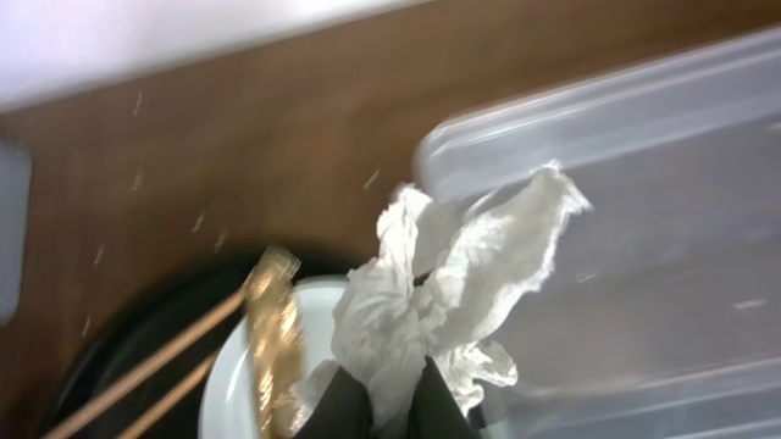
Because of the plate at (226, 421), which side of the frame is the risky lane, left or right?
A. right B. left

B

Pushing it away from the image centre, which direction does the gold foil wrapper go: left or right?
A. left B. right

A

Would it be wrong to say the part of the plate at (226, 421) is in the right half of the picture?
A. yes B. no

A

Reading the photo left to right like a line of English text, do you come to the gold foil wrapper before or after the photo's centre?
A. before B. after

A

